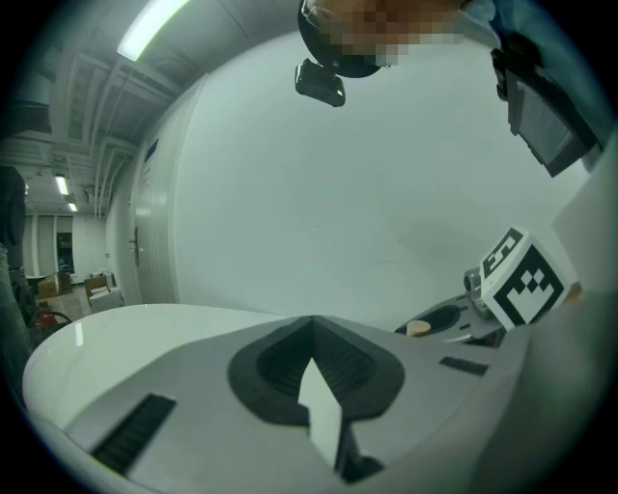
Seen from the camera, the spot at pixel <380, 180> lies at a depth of 26.1 centimeters.
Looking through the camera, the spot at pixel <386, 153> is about 24.8 centimeters away.
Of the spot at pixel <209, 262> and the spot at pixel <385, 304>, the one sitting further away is the spot at pixel <209, 262>.
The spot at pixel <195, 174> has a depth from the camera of 38.3 centimeters.
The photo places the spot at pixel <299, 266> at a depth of 33.5 centimeters.
